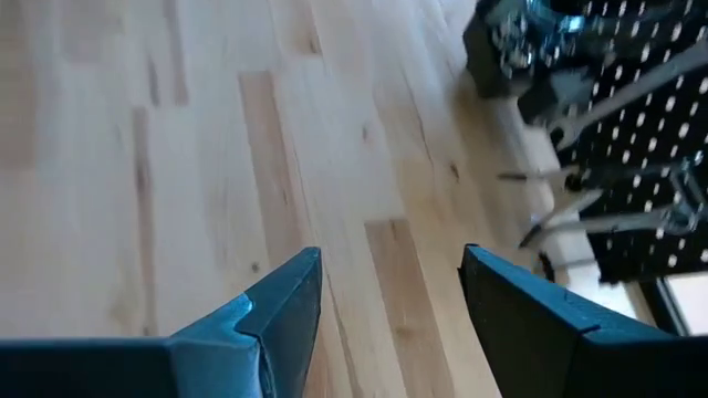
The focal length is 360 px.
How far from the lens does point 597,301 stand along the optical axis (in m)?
0.39

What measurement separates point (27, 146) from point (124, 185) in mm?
68

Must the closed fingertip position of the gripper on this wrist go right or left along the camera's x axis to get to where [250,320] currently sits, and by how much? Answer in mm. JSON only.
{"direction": "left", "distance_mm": 30}

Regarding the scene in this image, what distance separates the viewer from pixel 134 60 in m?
0.30

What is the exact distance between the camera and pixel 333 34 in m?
0.38

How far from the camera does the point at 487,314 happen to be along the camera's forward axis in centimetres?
8.8

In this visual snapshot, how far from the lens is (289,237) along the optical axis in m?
0.30

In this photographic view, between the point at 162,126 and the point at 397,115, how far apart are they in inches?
8.67

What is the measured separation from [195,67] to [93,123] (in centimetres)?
9.4

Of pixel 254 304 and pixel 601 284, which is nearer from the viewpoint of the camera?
pixel 254 304

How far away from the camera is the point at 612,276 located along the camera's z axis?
36.5 centimetres

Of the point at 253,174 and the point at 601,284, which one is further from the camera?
the point at 601,284

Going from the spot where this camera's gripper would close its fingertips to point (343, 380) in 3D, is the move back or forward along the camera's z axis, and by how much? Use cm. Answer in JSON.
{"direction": "forward", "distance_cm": 16.7}

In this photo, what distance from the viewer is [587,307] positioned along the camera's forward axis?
0.07 meters

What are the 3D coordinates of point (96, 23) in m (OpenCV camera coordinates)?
(-0.222, -0.150, 0.301)

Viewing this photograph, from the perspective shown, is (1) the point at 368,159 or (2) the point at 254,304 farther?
(1) the point at 368,159

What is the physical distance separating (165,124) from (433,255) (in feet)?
0.85

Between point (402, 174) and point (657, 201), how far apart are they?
23.1 centimetres

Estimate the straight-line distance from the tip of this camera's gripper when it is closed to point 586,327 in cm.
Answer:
5.7

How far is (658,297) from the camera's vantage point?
40.0cm

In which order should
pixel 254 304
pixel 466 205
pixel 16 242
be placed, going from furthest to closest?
pixel 466 205
pixel 16 242
pixel 254 304

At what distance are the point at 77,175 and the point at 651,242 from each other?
48.3 cm

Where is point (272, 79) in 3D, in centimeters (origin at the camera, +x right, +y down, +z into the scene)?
(-8.2, -11.6, 34.0)

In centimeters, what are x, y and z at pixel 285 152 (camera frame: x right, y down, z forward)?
(-6.5, -4.4, 32.1)

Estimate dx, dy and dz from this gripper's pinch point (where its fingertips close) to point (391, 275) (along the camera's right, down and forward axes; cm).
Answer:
(1.8, 4.8, 20.7)

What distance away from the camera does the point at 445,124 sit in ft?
1.29

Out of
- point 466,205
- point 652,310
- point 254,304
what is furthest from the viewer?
point 652,310
